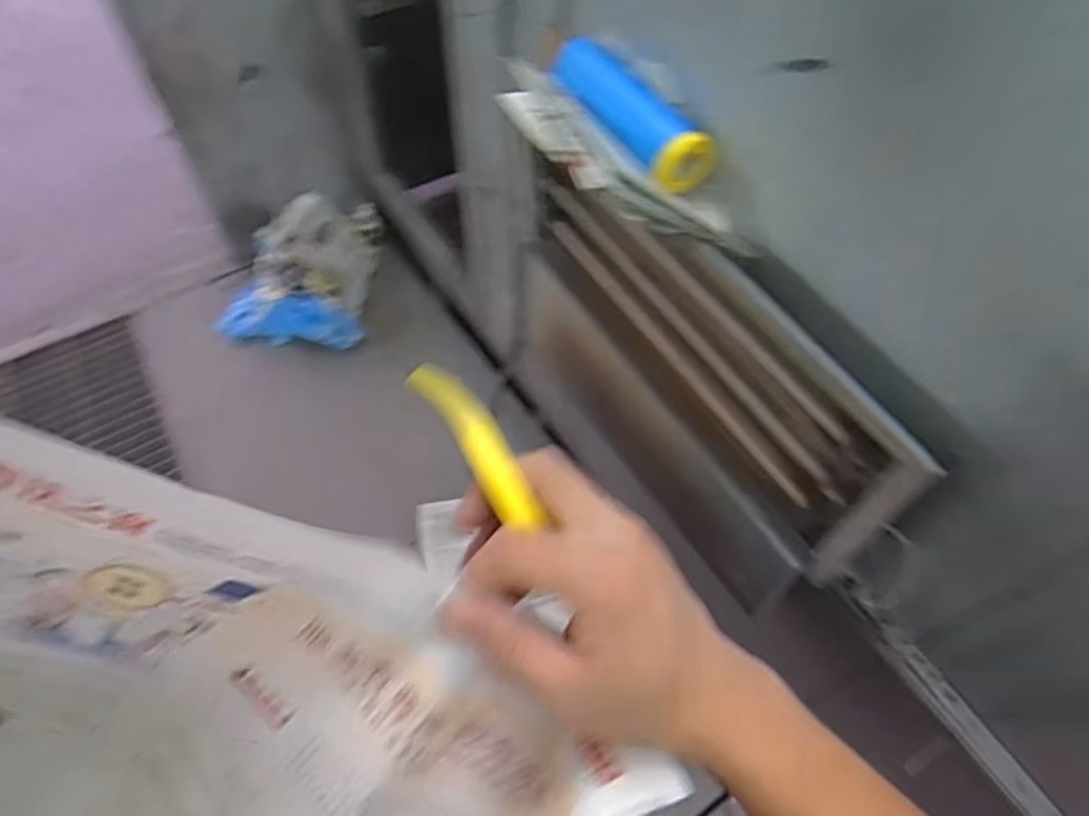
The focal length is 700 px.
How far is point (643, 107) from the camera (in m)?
0.760
